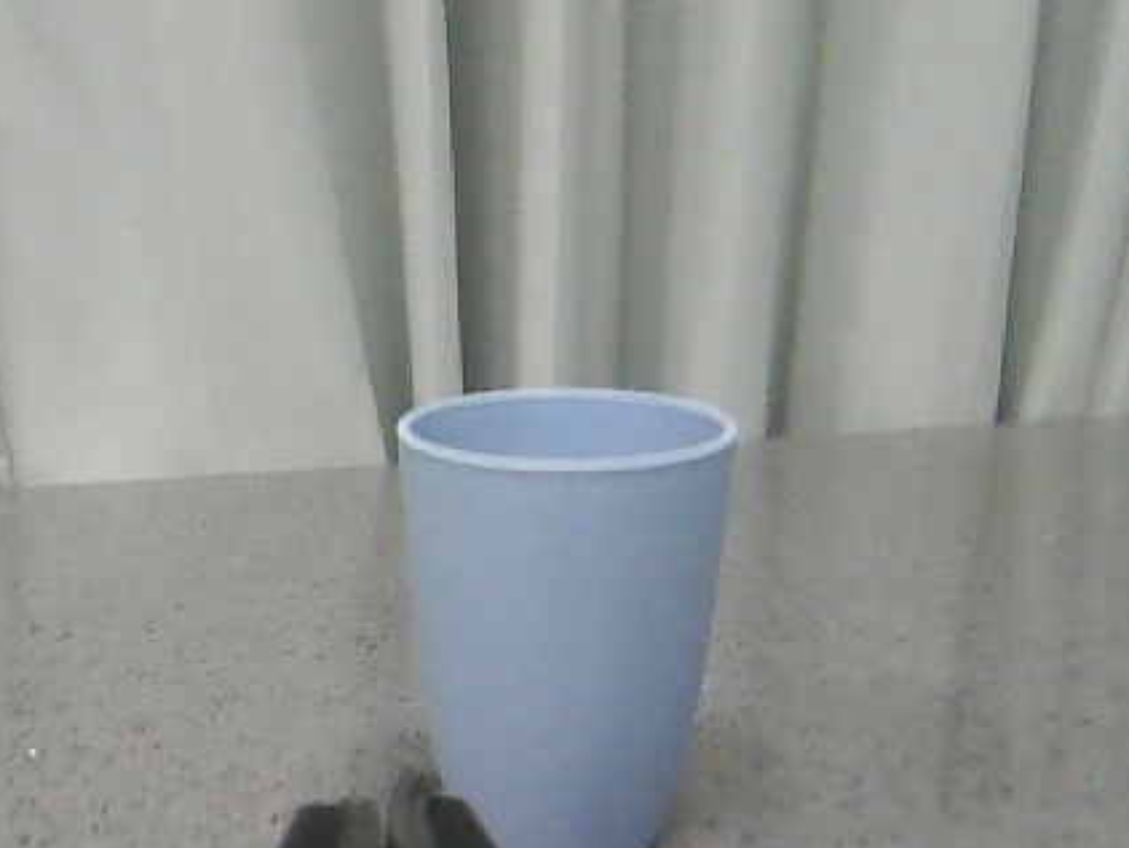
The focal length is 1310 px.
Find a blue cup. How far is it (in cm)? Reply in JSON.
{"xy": [565, 506], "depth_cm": 27.6}
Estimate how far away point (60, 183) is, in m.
0.64
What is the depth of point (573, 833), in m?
0.31
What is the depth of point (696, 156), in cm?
69.0
